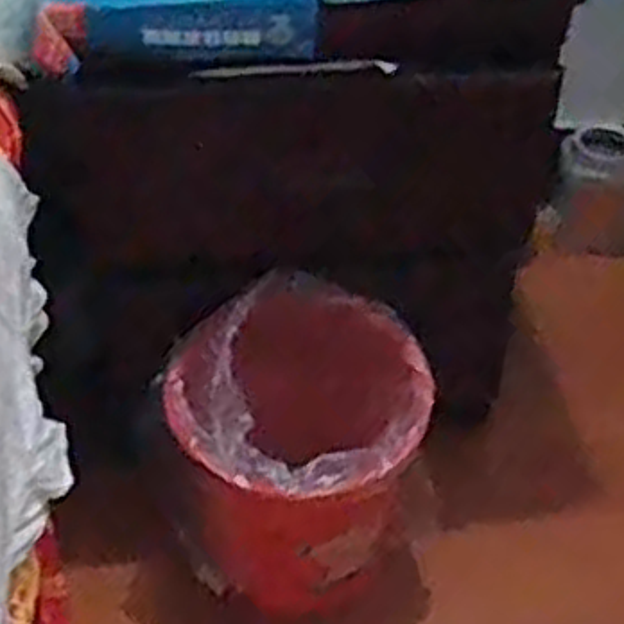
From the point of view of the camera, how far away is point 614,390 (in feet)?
4.22

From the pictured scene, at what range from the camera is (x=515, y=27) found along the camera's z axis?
934 millimetres

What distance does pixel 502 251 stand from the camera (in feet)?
3.68

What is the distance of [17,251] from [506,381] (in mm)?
562

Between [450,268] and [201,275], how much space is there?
23.6cm

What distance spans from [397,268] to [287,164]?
15.4 cm

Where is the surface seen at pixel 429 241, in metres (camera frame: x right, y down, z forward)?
(0.109, -0.066, 1.086)

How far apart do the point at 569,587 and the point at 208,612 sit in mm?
369

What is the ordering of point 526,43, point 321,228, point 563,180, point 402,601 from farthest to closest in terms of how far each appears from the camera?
point 563,180 → point 402,601 → point 321,228 → point 526,43

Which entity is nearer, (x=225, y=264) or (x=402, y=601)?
(x=225, y=264)

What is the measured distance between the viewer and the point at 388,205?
1051 millimetres

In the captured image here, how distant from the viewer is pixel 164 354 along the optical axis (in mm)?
1131

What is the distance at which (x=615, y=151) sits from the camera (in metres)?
1.48

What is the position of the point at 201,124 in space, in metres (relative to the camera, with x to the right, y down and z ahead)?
(-0.097, -0.164, 1.017)

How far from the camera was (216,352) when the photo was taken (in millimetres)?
1042

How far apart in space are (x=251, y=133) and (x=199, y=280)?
0.533 ft

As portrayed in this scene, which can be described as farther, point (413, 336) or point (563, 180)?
point (563, 180)

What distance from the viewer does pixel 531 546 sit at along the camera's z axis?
1223mm

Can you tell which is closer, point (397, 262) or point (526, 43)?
point (526, 43)

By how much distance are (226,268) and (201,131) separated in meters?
0.14

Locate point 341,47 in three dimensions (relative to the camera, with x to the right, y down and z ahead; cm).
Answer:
(2.4, -21.1, 92.1)

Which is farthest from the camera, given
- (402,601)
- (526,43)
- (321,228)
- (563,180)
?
(563,180)

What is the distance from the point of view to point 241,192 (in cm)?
105.3
